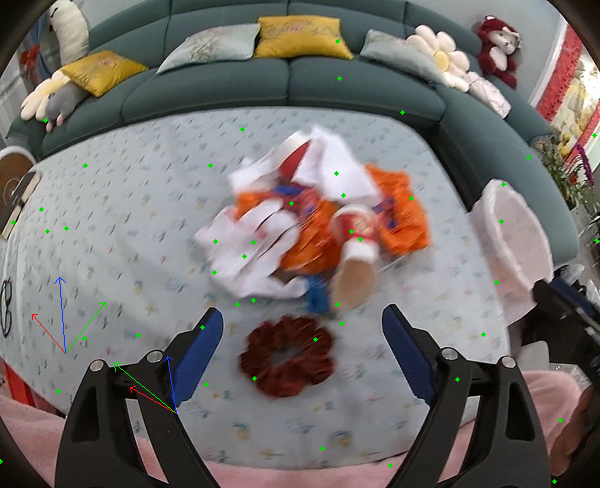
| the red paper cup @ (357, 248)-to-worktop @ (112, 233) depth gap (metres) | 0.08 |
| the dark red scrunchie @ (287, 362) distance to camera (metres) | 0.18 |
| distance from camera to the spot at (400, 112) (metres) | 0.78 |
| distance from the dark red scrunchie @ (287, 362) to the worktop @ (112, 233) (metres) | 0.29 |
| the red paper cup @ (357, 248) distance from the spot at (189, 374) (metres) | 0.13 |
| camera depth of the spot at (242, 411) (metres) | 0.17 |
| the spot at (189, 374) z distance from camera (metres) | 0.07 |
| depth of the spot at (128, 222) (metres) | 0.26 |
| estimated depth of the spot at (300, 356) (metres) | 0.19 |
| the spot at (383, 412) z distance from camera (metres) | 0.18 |
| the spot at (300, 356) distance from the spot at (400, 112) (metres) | 0.97 |
